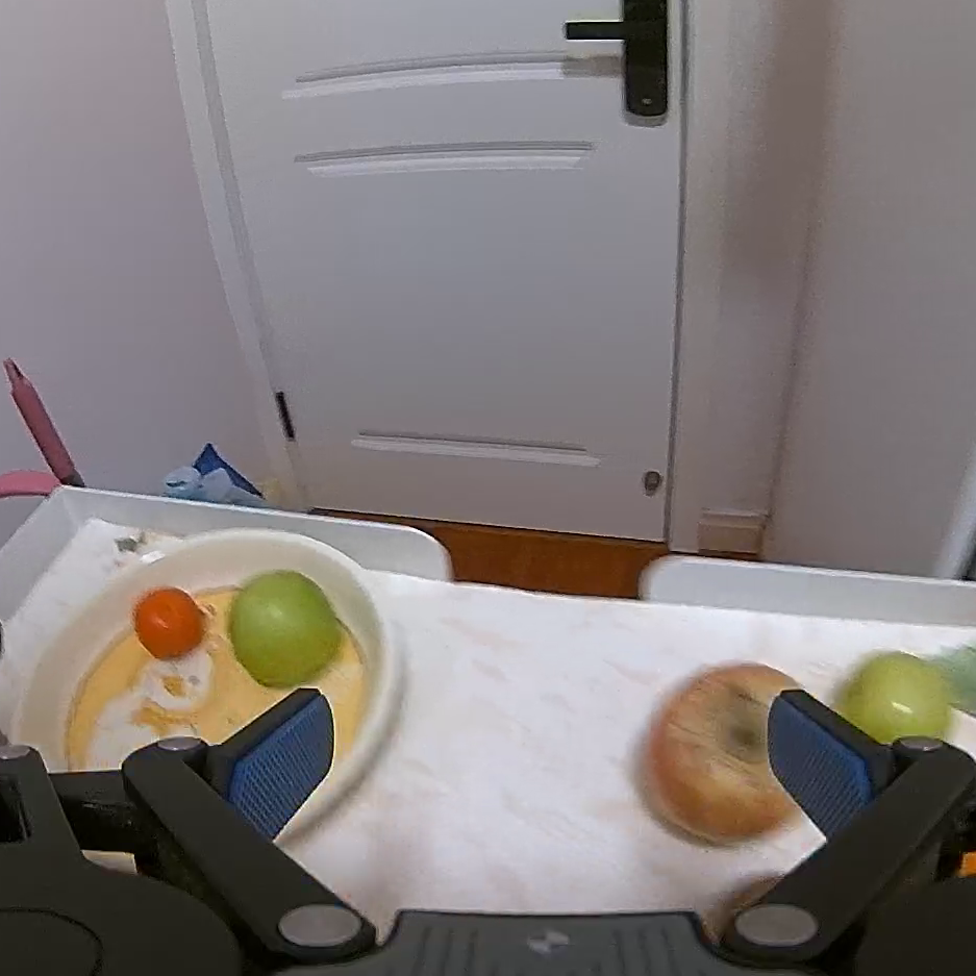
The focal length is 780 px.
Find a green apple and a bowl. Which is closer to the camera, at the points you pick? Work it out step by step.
Green apple: pixel (282, 625), depth ≈ 33.2 cm
Bowl: pixel (219, 559), depth ≈ 40.0 cm
Depths: 33.2 < 40.0
Answer: green apple
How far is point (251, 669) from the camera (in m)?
0.34
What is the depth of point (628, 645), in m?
0.37
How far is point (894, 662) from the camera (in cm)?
29.8
